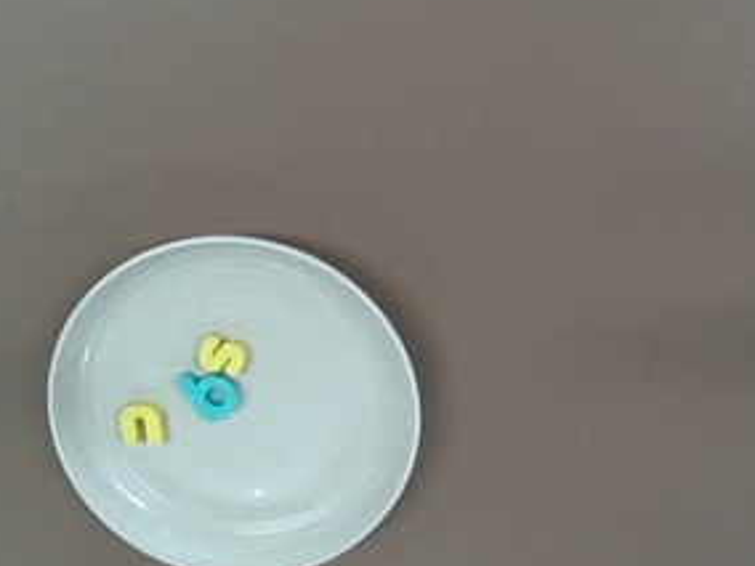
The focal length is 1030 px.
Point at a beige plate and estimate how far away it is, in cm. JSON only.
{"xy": [301, 415], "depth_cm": 56.6}
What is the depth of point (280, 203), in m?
0.538
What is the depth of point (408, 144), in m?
0.530
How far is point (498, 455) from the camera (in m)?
0.578
